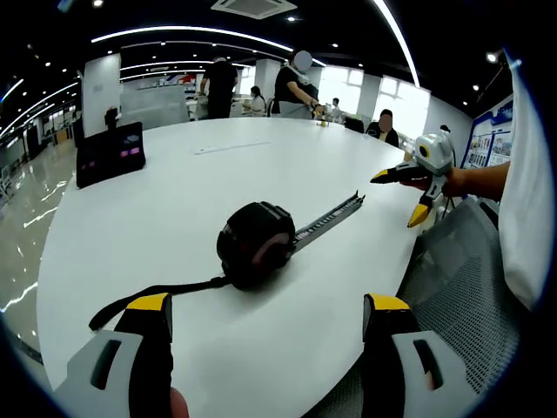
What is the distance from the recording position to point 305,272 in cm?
22.7

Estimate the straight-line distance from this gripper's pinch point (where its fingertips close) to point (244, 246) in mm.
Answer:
59

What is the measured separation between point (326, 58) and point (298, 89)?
16.371 ft

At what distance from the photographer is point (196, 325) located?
0.149m

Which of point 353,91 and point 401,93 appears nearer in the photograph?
point 401,93

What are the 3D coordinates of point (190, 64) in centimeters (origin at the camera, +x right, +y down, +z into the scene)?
(-286.5, -507.7, 430.9)

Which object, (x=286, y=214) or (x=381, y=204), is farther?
(x=381, y=204)

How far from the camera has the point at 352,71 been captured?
4.192 meters

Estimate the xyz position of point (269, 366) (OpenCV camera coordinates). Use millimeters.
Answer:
(-4, 145, 129)

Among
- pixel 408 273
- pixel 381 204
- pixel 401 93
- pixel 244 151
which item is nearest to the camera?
pixel 408 273

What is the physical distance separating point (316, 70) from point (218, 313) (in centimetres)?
713.4

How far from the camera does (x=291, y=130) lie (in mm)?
964

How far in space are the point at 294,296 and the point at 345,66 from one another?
670.7 centimetres

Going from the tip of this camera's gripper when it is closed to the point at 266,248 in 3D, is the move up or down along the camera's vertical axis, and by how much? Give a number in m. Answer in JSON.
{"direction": "up", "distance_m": 0.024}

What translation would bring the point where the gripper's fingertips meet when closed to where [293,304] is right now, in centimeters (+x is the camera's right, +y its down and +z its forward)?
(1.9, 4.5, 7.3)

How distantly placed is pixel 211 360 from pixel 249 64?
7.644 metres

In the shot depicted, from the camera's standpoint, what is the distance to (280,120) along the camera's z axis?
124.6cm

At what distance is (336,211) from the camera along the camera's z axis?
33.6 cm

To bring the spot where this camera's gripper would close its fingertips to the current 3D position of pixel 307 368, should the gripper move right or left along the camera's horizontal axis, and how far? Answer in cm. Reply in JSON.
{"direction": "right", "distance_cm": 3.0}

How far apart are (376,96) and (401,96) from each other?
81.8 cm

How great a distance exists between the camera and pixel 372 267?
242mm

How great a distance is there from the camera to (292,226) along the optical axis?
19.0cm

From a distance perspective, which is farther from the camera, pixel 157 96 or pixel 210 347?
pixel 157 96

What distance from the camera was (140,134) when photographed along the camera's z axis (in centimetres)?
38.6

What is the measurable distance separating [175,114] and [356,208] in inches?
46.16

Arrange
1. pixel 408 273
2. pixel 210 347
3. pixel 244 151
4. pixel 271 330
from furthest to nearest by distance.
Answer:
pixel 244 151 → pixel 408 273 → pixel 271 330 → pixel 210 347

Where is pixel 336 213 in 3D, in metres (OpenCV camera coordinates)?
(0.114, 0.003, 0.324)
